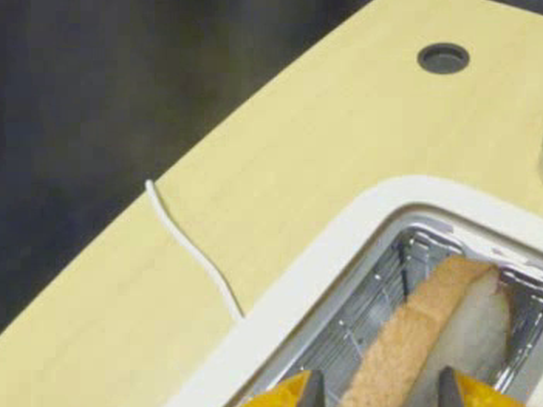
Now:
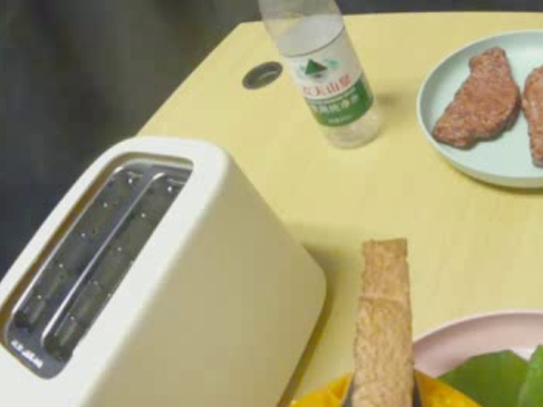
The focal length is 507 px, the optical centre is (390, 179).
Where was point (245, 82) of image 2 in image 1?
[420, 60]
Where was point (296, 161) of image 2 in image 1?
[503, 191]
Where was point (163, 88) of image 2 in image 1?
[299, 29]
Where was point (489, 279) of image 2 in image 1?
out of view
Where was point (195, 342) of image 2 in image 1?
out of view
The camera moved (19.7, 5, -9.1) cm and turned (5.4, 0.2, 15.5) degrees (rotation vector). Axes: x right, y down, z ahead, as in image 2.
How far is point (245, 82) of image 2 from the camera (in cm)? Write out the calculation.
In image 1: (420, 60)
Lens distortion: too large to triangulate
Estimated depth ≈ 66.6 cm
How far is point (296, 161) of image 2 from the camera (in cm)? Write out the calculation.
In image 1: (503, 191)
Lens distortion: small
With the camera's turn undone = (503, 191) rotated by (-5.4, -0.2, -15.5) degrees = (507, 208)
Parallax in x = 507 - 296 = 211 px
Pixels from centre = 507 - 390 = 117 px
Depth = (focal length × move right - pixels from centre × move ahead) / parallax = (507 × 19.7 - 117 × (-9.1)) / 211 = (9987.9 - (-1064.7)) / 211 = 11052.6 / 211 = 52.4 cm
